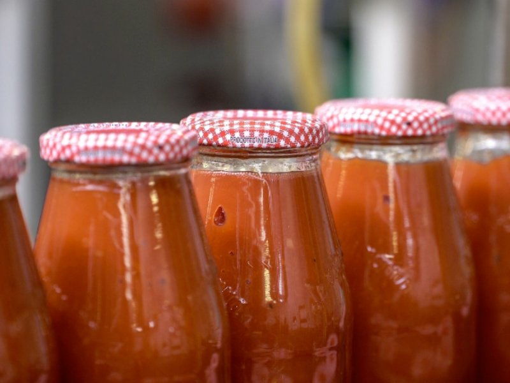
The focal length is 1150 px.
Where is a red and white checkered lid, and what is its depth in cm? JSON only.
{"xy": [118, 143], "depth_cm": 40.5}
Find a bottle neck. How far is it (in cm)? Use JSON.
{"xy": [115, 170], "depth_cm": 41.4}
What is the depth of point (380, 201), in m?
0.517
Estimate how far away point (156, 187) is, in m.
0.421
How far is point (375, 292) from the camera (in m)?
0.510
